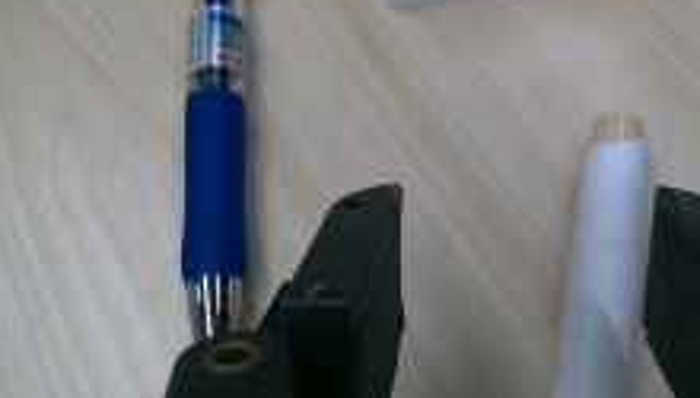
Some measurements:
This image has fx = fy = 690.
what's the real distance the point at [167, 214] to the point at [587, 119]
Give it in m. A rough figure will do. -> 0.09 meters.
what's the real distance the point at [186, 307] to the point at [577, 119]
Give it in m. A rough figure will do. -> 0.09 meters.
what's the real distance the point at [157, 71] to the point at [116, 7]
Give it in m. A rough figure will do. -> 0.02 meters.
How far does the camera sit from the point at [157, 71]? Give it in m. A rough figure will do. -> 0.16 meters.
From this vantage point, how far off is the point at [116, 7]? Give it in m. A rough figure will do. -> 0.17 meters.
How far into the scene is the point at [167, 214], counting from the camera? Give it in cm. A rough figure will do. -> 14 centimeters.
